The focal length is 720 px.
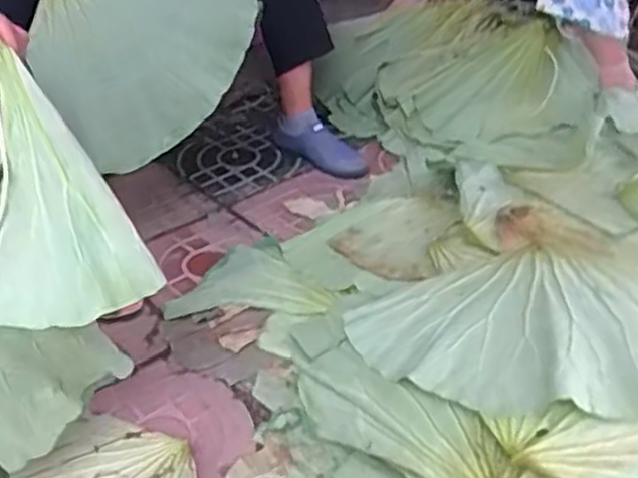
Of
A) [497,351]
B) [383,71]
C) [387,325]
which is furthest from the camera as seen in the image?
[383,71]

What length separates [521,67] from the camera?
1.88 m

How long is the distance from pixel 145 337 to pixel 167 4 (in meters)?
0.63

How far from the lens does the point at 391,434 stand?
3.090 feet

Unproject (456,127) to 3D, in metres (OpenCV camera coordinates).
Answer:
(0.333, -0.282, 1.895)

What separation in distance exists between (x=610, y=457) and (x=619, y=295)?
0.28 m

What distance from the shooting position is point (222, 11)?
1327 millimetres

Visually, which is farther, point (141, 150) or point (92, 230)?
point (141, 150)

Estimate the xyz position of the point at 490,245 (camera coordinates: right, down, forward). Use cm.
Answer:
(28.2, 1.1, 128.6)

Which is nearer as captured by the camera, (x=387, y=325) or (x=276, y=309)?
(x=387, y=325)

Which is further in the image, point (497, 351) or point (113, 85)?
point (113, 85)

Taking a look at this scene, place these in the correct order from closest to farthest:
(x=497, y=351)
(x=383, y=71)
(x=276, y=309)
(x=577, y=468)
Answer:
(x=577, y=468) < (x=497, y=351) < (x=276, y=309) < (x=383, y=71)

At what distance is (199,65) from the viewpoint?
1.31 m

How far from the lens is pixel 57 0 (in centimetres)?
128.4

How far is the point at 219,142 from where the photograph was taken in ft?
6.21

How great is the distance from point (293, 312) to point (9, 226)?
0.61 m

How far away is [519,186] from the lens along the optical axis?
145.3cm

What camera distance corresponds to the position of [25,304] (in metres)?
0.70

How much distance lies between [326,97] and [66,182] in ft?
4.35

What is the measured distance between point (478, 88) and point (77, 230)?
137.9 centimetres

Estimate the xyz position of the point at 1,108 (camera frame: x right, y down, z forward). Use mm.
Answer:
(-344, -142, 734)

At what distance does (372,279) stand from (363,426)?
0.37m

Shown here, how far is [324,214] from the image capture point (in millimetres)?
1567
